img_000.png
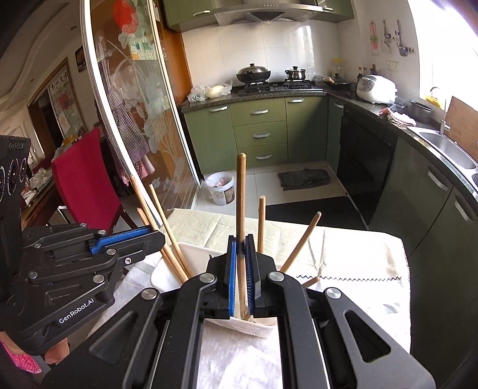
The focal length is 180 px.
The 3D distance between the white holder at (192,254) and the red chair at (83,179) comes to 0.94 m.
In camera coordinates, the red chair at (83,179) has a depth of 0.73 m.
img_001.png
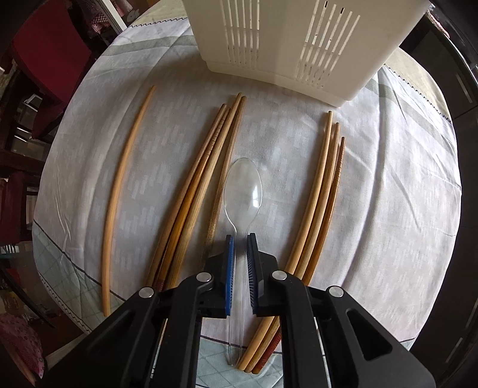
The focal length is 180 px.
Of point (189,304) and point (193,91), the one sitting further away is point (193,91).
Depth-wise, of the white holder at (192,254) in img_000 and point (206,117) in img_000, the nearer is the white holder at (192,254) in img_000.
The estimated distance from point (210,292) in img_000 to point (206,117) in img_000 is 1.58 m.
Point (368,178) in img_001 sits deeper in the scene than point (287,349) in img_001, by 0.08 m.
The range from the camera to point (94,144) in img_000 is 0.79 m.
